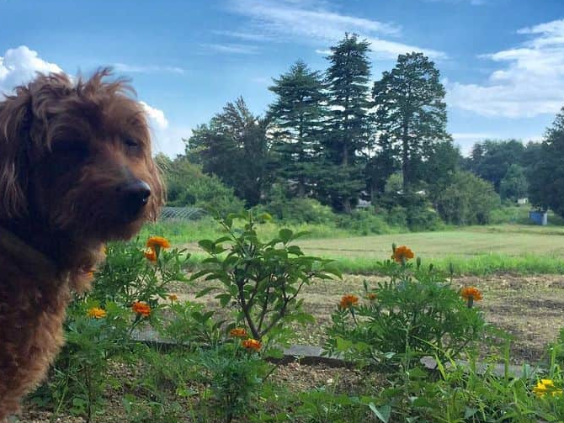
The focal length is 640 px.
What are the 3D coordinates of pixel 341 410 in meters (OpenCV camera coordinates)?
(0.27, 0.93, 3.01)

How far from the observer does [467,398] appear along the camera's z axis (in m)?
2.96

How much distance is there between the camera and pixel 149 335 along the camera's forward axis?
412 centimetres

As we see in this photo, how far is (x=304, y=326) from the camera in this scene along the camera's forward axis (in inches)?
196

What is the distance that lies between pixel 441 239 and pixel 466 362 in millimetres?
18832

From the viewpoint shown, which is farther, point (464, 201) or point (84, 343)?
point (464, 201)

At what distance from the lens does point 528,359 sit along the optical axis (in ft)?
14.9

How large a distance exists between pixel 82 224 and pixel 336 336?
1946 mm

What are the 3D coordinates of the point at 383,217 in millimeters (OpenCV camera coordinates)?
(4610, 292, 30221)

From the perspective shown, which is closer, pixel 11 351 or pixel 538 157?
pixel 11 351

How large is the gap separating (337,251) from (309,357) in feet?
34.4

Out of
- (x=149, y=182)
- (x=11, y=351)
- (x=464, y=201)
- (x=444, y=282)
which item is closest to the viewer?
(x=11, y=351)

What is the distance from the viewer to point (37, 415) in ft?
10.5

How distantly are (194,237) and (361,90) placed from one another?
2599 cm

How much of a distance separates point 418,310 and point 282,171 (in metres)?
29.2

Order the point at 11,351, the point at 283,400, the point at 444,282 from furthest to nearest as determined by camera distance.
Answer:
1. the point at 444,282
2. the point at 283,400
3. the point at 11,351

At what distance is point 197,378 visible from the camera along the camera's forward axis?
333 cm

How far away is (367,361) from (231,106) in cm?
3305

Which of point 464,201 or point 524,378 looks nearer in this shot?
point 524,378

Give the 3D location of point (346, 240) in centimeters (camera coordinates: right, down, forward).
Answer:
(199, 91, 2045)

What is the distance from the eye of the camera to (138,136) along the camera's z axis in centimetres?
223

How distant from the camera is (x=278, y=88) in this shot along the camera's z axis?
3346 centimetres

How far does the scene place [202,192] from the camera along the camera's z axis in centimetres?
2411
